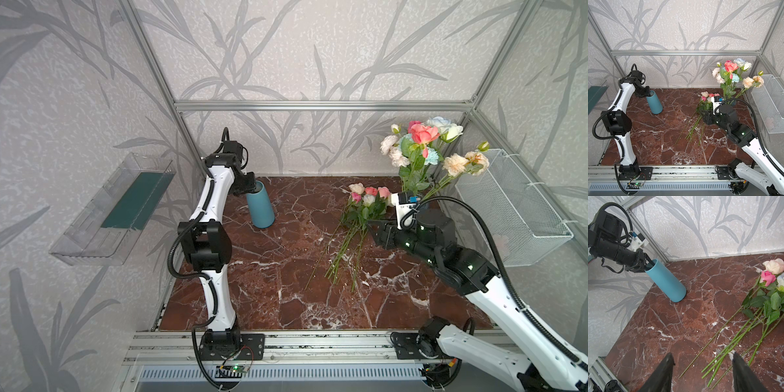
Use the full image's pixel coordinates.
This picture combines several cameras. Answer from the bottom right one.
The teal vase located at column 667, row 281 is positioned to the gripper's left.
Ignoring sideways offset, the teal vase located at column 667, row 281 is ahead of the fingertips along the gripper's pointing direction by 0.408 m.
